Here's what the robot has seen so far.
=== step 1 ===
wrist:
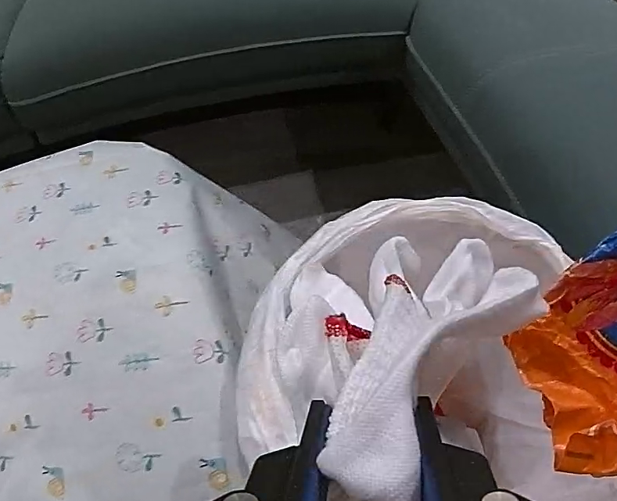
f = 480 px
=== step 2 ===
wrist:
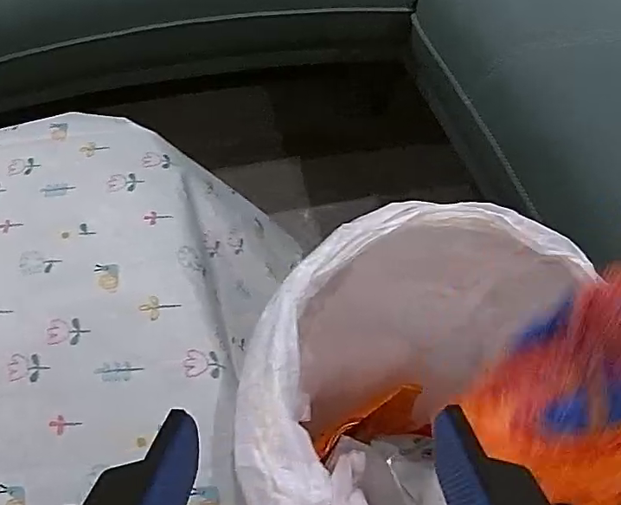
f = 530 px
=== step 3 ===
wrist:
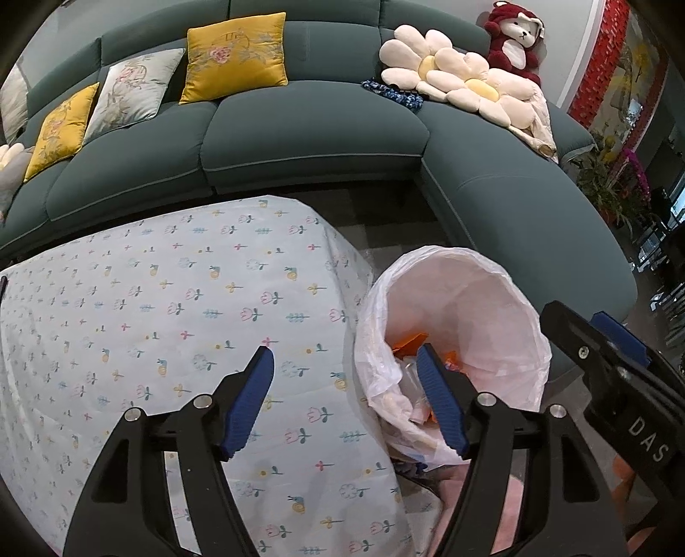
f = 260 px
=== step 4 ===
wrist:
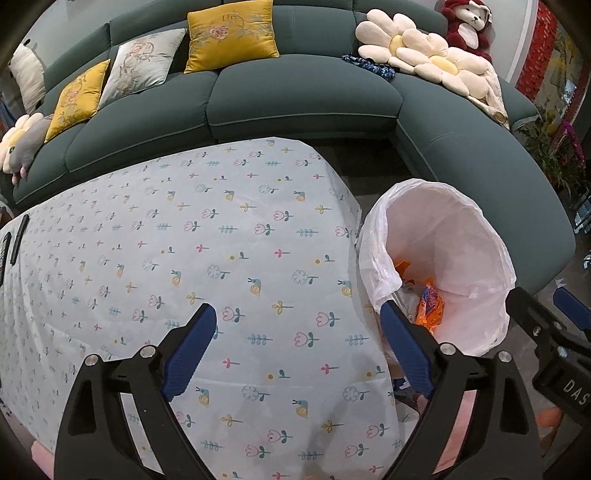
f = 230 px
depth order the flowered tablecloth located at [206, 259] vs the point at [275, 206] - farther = The point at [275, 206].
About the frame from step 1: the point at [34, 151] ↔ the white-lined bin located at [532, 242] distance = 85.0 cm.
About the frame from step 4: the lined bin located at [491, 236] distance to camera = 25.9 cm.
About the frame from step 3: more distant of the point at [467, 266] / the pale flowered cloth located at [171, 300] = The point at [467, 266].
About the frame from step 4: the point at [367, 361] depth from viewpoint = 19.8 cm.
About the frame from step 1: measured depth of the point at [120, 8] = 63.9 cm.
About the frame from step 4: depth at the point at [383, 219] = 24.4 cm.
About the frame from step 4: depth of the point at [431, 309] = 35.0 cm.
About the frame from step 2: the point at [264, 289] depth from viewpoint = 42.1 cm.
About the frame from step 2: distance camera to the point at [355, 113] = 106.4 cm.
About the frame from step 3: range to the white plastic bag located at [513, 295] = 30.4 cm.
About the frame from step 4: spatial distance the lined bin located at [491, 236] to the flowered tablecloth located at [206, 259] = 41.3 cm.
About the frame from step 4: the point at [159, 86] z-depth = 65.1 cm.
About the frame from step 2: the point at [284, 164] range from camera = 96.0 cm.
